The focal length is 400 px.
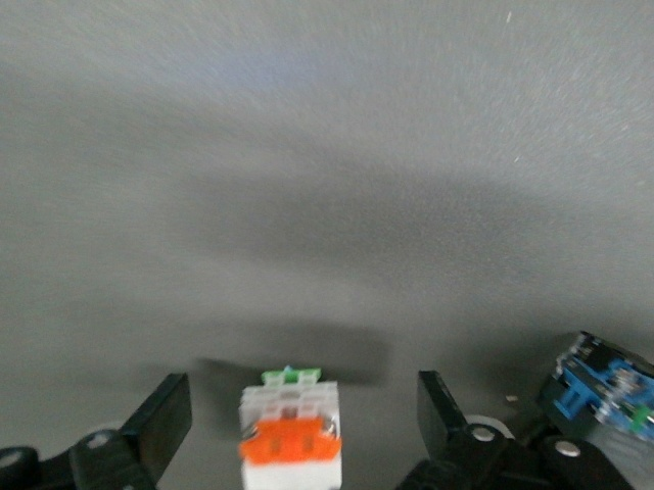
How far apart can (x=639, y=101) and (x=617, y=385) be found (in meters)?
0.100

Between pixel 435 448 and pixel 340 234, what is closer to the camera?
pixel 435 448

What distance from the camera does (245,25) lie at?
0.120 m

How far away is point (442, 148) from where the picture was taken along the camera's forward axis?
0.446 ft

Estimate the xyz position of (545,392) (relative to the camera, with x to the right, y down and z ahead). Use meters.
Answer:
(0.093, 0.062, 0.169)

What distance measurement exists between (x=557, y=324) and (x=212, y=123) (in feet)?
0.507

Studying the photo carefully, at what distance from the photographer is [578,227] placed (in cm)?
14.8

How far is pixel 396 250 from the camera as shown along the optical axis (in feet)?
0.485

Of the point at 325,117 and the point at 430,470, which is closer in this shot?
the point at 430,470

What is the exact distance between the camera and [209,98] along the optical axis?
127 mm

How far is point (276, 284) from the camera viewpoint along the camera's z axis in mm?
150

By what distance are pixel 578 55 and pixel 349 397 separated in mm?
152

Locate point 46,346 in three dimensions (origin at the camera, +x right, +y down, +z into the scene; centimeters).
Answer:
(-11.1, 3.8, 15.4)

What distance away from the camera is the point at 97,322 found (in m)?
0.151

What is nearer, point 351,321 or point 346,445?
point 351,321

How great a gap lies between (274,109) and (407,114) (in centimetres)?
4.4

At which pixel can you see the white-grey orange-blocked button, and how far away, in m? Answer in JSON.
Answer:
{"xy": [290, 439], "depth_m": 0.141}

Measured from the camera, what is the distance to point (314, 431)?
0.466ft
